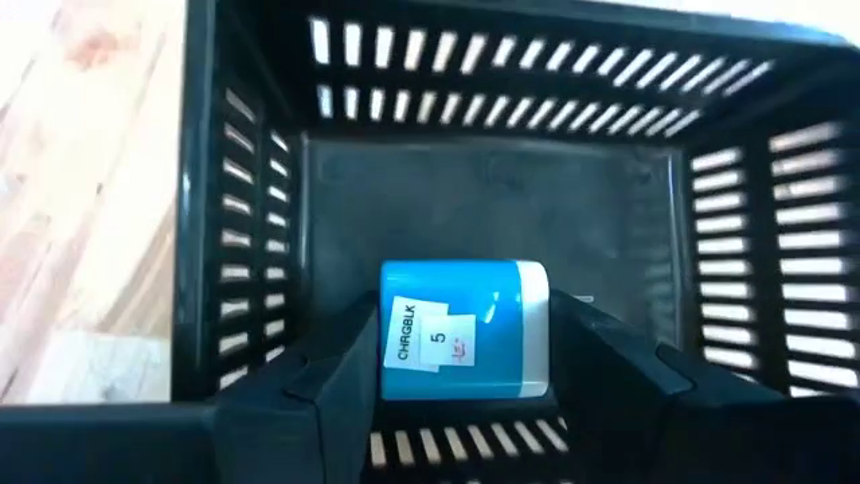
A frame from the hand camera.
Centering the claw on the black tray at <242, 202> means moving it 54 mm left and 28 mm up.
The TCP must translate sideways to align with the blue block at <462, 330>, by 3 mm left.
